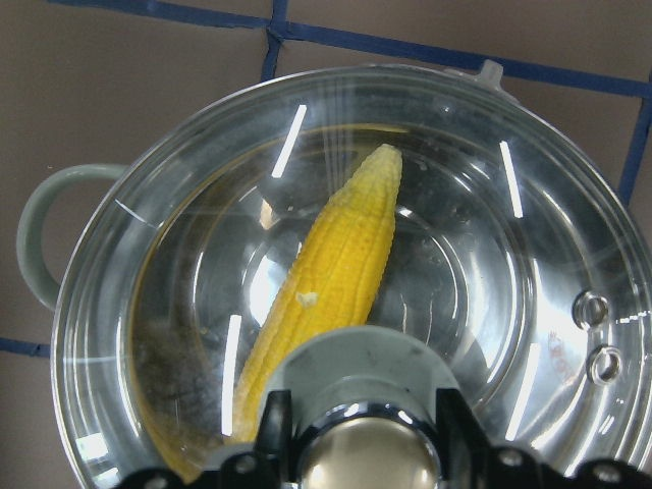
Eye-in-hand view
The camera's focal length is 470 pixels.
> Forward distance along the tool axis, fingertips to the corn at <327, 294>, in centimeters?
about 7.0 cm
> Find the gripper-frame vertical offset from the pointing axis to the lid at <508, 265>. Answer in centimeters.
up: 3.9 cm
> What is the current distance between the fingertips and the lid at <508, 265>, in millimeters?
about 134 mm
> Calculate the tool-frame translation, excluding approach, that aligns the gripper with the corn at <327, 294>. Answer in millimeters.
left: 13 mm, up: 28 mm
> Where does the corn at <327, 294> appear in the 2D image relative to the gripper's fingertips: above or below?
above
